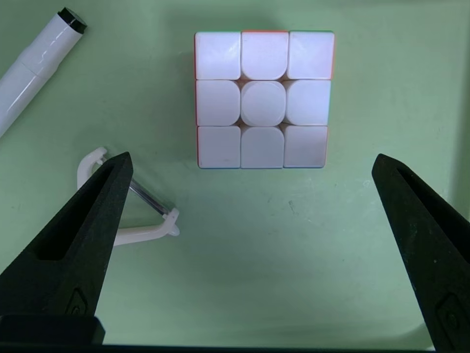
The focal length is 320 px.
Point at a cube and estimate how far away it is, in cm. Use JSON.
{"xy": [262, 97], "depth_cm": 13.4}
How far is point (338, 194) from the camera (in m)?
0.20
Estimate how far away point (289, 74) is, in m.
0.13
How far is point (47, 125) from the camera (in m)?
0.19
